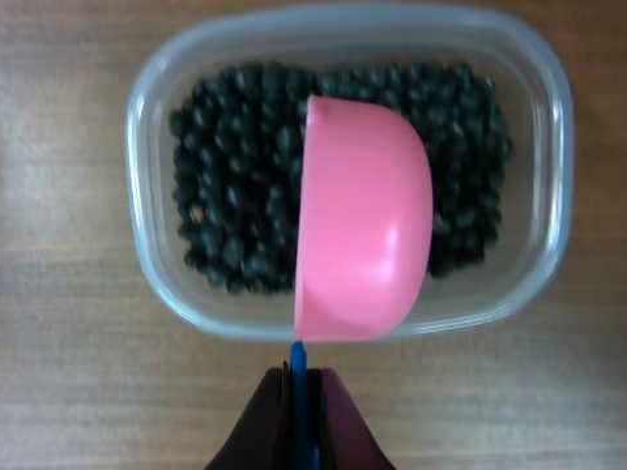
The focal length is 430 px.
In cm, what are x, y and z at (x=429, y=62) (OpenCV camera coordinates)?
(4.6, -6.9, 16.9)

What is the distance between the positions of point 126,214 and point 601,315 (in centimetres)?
27.2

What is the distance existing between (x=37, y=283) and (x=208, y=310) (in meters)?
0.133

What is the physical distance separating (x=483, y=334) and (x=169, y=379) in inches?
7.12

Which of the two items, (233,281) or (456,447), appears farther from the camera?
(456,447)

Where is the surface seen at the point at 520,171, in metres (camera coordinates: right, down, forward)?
(0.084, -0.026, 0.173)

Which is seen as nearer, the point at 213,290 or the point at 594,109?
the point at 213,290

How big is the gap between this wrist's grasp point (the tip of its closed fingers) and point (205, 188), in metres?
0.100

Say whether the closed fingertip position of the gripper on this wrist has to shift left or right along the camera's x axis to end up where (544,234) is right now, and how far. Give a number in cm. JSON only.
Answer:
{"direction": "right", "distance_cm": 9.0}

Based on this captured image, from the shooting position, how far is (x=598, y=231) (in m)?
0.236

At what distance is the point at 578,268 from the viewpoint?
23.9 centimetres

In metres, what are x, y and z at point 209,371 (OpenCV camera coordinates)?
(-0.059, 0.078, 0.239)

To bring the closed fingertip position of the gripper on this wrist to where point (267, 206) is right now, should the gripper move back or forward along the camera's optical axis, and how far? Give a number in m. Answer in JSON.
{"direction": "forward", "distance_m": 0.078}

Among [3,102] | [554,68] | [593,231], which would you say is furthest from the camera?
[593,231]

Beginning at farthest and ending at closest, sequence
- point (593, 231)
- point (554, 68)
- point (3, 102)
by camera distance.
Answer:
point (593, 231) → point (3, 102) → point (554, 68)

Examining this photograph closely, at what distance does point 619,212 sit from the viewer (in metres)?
0.235

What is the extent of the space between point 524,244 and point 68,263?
22.6 centimetres

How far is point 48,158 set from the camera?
21.9cm

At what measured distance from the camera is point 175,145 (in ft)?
0.551

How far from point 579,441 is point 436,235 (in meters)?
0.174

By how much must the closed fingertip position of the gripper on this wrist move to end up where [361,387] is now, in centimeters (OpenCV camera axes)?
(3.0, 5.3, 14.9)

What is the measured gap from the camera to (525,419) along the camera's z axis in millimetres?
250

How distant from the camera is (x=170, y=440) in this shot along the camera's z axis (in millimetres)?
244

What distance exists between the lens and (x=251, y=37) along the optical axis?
14.9 cm

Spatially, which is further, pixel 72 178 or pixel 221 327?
pixel 72 178

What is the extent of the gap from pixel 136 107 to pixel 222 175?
0.040 metres

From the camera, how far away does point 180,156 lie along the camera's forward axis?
0.167 m
